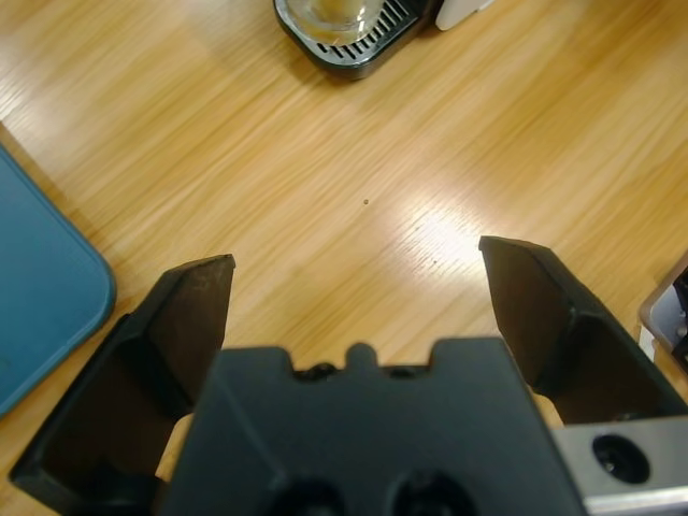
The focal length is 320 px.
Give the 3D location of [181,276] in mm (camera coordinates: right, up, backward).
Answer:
(-48, 1, -89)

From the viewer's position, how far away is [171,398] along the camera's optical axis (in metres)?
0.084

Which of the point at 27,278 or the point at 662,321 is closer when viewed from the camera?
the point at 27,278

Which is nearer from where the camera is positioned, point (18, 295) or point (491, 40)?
point (18, 295)

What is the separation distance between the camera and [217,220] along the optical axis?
0.225 metres

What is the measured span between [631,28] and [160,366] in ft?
1.386

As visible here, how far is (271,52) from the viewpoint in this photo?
0.754ft

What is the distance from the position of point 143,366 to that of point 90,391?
13 mm

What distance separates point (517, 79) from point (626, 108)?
10.1cm

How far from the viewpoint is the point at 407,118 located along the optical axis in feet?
0.792

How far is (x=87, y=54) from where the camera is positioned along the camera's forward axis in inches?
8.46

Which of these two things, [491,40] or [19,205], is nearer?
[19,205]

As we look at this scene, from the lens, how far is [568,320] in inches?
2.93

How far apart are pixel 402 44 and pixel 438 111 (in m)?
0.053

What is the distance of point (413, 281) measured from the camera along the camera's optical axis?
9.47 inches

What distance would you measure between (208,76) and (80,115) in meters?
0.091

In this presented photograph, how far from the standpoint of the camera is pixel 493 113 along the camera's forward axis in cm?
24.9

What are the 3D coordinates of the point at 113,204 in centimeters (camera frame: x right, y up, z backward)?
(-16.3, 5.1, -21.7)

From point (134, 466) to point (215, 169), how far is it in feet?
0.656

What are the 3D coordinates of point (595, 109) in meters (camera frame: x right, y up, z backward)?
(0.201, 0.140, -0.260)

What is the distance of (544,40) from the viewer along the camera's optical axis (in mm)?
255
